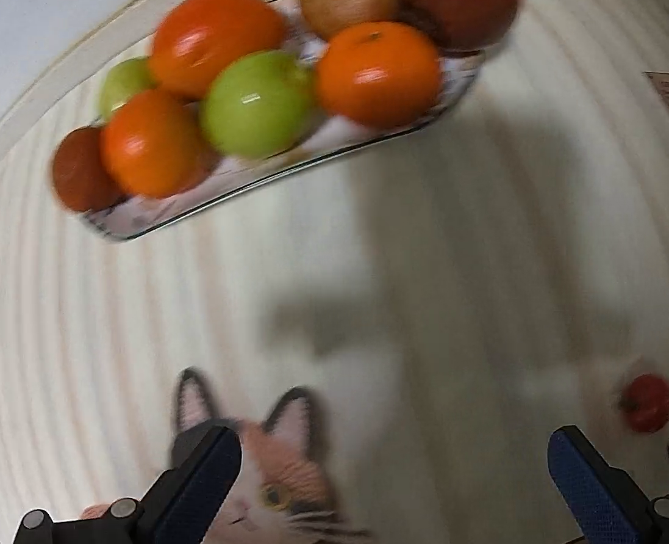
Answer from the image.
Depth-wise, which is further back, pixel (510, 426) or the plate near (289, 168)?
plate near (289, 168)
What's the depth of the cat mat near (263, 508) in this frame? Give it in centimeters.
17
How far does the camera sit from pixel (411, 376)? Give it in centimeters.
17
